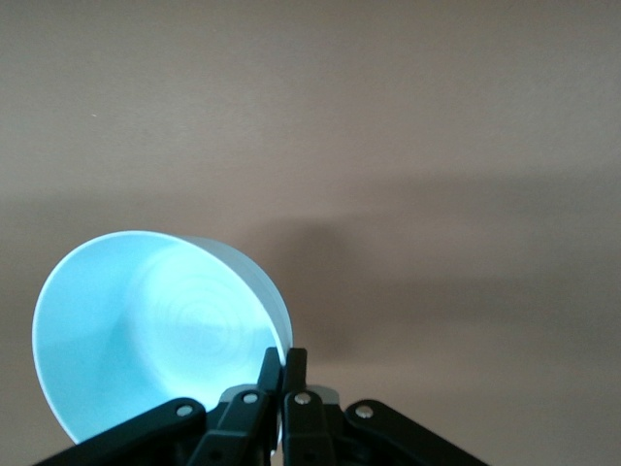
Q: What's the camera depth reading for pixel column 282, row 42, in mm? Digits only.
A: 261
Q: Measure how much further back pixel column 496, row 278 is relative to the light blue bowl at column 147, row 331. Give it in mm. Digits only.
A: 80
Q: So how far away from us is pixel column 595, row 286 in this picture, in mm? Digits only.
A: 276
